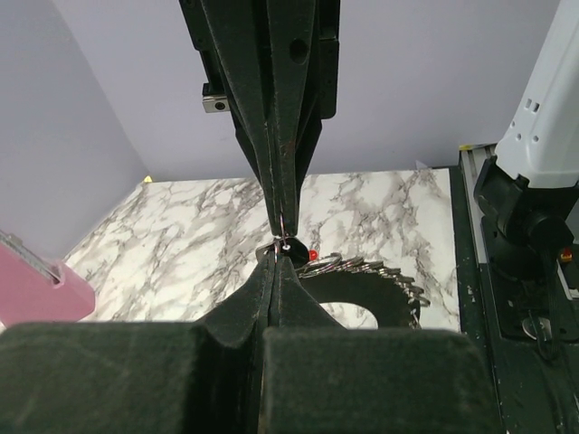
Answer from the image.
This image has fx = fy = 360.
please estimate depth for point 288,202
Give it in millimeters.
about 164 millimeters
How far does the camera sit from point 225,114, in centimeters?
about 75.7 centimeters
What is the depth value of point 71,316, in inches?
about 21.3 inches
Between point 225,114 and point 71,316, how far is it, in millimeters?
about 476 millimeters
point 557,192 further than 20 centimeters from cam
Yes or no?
yes
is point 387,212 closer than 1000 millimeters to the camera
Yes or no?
yes
